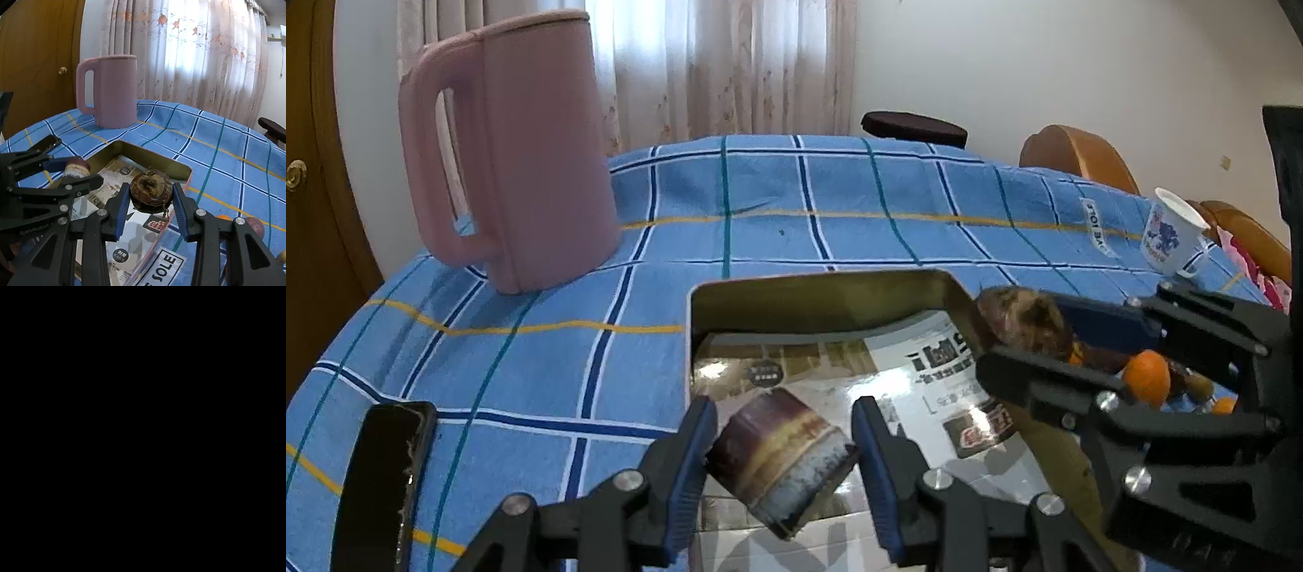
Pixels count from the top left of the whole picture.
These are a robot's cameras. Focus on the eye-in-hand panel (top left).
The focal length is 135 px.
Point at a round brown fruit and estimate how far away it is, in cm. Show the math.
Location: (150, 191)
Edges: (130, 187), (172, 195)
Size in the image = sqrt((172 - 130)^2 + (195 - 187)^2) = 43 px
Actual size: about 3.6 cm
Depth = focal length * actual size / size in the image = 135 * 3.6 / 43 = 11.3 cm
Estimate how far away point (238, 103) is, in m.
1.51
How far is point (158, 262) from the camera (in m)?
0.12
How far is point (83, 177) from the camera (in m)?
0.14
